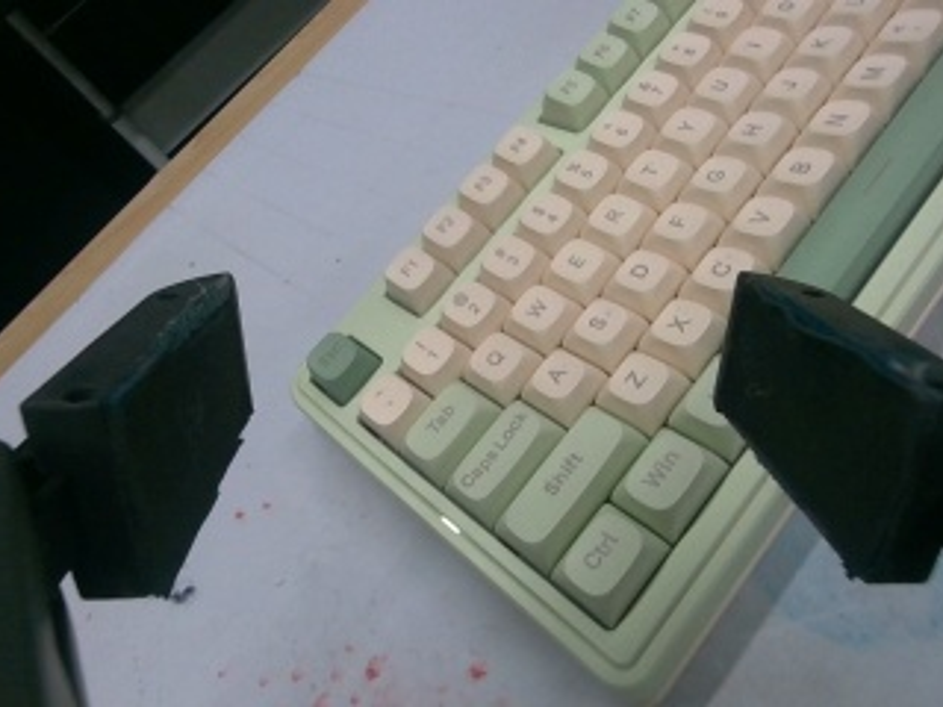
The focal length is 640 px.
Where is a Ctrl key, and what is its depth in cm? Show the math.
Location: (614, 558)
Opposite edges: (580, 604), (636, 525)
Span in the image = √((636 - 580)² + (604 - 525)²) = 97 px
True span ≈ 2.1 cm
Distance from the camera = focal length × true span / span in the image = 640 × 2.1 / 97 = 13.9 cm
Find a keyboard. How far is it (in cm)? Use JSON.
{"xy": [797, 139], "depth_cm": 18.4}
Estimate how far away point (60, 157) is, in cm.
144.6
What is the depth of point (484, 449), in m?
0.17
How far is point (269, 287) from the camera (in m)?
0.30
